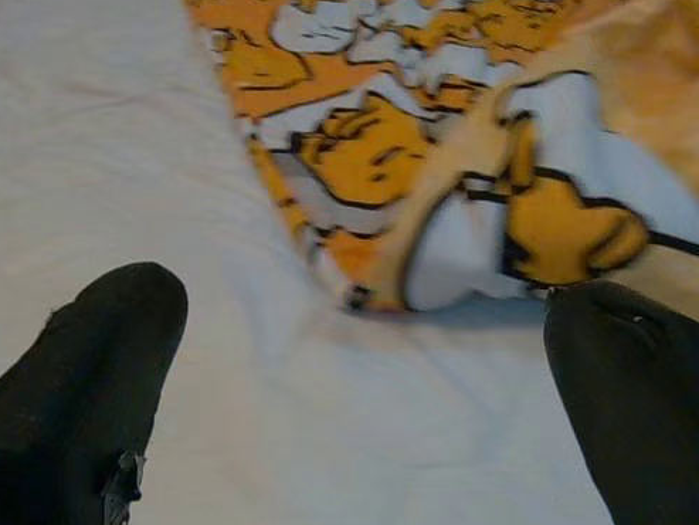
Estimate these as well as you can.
Point (288, 48) lies at roughly 64.0 centimetres from the camera.
Point (487, 239) lies at roughly 29.3 centimetres from the camera.
A string stretched from point (689, 173) to point (424, 331) would measure 17.0 centimetres.
From where the picture was taken, point (689, 173) is about 32.6 centimetres away.
The direct distance between point (695, 111) and point (487, 239) works out to 20.4 centimetres.
The straight-line distance between point (50, 249) and point (369, 494) is 29.2 centimetres.
